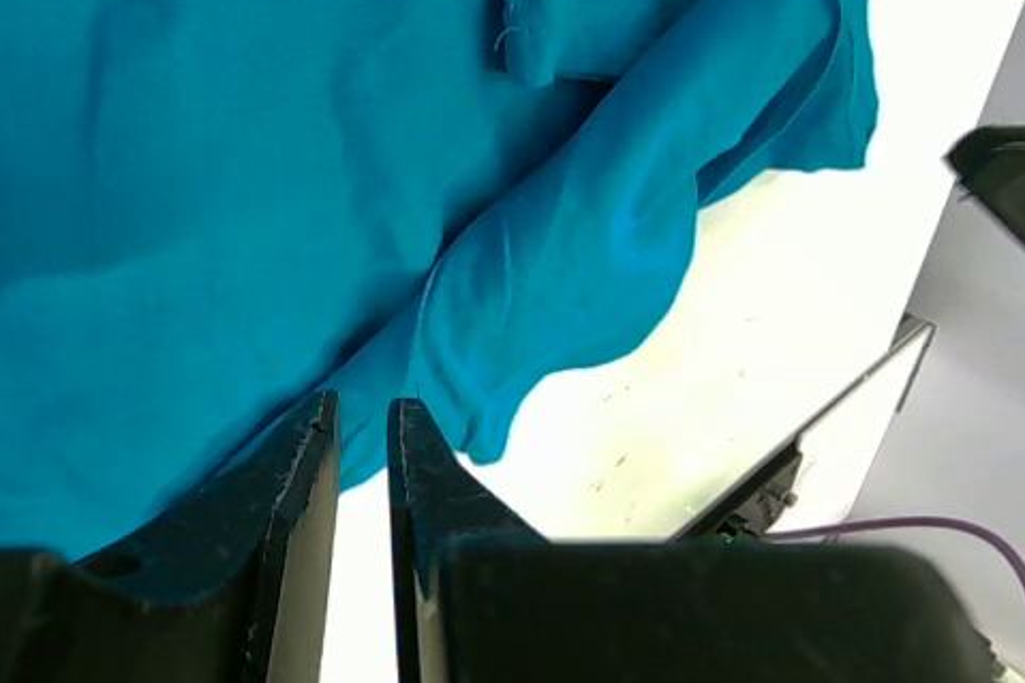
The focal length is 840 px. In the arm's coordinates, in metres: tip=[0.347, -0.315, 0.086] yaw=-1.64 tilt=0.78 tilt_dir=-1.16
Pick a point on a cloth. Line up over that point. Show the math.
Cloth: at (155, 118)
Spot straight below the gripper: (185, 284)
Error right in the image ≈ -0.003 m
Error up in the image ≈ 0.039 m
Image right, in the arm's axes = (cos(yaw), sin(yaw)) = (cos(-1.64), sin(-1.64)) = (-0.069, -0.998)
Image up, in the arm's axes = (-sin(yaw), cos(yaw)) = (0.998, -0.069)
Move = error right × image right + error up × image up = -0.003 × (-0.069, -0.998) + 0.039 × (0.998, -0.069) = (0.039, 0.000) m
Target = tip + move = (0.347, -0.315) + (0.039, 0.000) = (0.386, -0.315) m
Distance to move = √(0.039² + 0.000²) = 0.039 m
Lined up before moving (within 0.02 m)? 0.039 ≥ 0.02, so no
